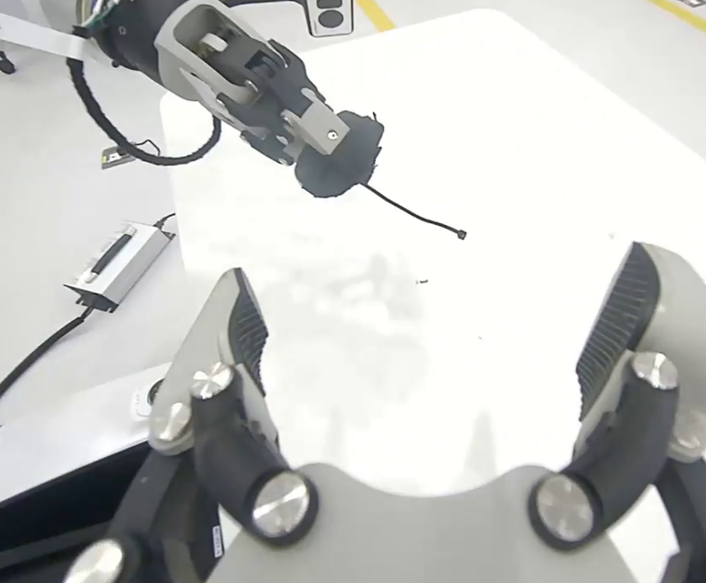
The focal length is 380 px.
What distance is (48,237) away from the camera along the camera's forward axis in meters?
1.459

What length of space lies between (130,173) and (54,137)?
460mm

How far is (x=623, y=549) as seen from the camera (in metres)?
0.242

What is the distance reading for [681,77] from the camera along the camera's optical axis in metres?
1.337

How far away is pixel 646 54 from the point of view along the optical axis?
56.85 inches

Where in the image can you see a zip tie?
(412, 215)

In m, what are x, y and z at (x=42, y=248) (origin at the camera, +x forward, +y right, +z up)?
(1.437, -0.975, 0.160)

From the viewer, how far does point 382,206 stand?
41.4cm

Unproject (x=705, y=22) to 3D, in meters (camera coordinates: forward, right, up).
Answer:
(1.463, 1.838, 1.407)

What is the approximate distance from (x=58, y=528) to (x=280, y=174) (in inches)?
23.10

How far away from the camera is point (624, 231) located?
1.104ft

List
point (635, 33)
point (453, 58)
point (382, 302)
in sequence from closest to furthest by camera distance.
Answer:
point (382, 302), point (453, 58), point (635, 33)

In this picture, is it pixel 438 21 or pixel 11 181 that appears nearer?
pixel 438 21

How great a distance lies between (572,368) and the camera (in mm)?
296

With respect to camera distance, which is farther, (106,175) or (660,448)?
(106,175)

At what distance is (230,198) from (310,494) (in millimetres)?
440

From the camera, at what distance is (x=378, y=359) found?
338mm

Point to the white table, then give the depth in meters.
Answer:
(532, 104), 0.445 meters
